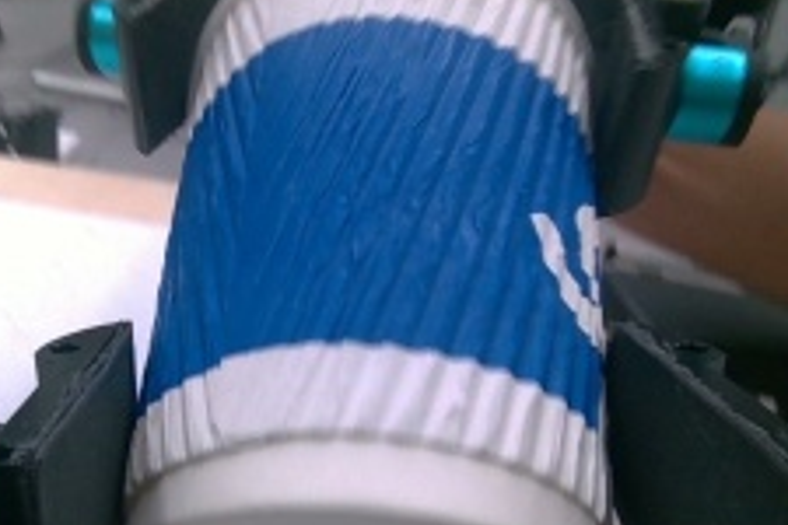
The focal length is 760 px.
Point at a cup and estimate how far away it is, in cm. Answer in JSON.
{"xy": [383, 299], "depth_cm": 8.2}
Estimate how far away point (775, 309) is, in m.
0.412
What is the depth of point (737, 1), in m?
0.142
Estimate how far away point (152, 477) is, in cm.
8.6
